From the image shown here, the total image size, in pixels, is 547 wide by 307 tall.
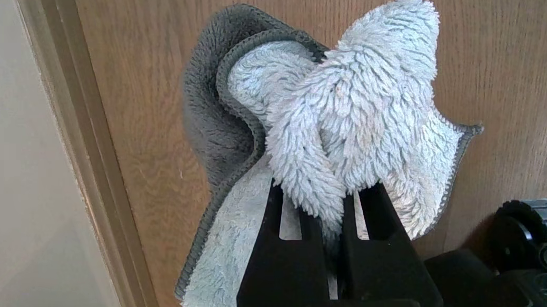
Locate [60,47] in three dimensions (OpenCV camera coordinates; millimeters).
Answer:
(-238, -119, 394)

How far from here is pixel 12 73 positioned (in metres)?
0.346

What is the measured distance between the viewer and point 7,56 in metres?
0.340

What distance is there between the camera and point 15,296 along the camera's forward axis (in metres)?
0.354

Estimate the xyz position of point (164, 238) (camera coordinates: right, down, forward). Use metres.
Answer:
(-0.177, 0.139, 0.568)

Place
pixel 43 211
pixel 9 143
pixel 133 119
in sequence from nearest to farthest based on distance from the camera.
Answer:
1. pixel 9 143
2. pixel 43 211
3. pixel 133 119

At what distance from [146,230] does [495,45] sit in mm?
572

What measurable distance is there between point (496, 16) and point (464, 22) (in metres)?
0.039

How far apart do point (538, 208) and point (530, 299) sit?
0.178 metres

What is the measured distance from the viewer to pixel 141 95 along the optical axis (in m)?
0.467

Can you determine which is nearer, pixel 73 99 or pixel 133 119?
pixel 73 99

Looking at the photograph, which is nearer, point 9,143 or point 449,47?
point 9,143

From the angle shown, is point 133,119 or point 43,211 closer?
point 43,211

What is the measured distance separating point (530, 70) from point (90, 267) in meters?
0.643

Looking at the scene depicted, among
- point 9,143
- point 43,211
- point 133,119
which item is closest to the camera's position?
point 9,143

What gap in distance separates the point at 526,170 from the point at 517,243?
0.119 meters

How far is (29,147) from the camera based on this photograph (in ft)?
1.210

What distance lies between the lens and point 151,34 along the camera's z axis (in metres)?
0.434

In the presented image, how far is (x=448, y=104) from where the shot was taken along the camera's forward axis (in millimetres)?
456

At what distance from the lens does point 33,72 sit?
1.222 ft

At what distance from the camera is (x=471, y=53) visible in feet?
1.402

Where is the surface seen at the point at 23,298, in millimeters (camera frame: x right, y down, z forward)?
(-257, 149, 364)

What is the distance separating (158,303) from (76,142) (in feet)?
1.153
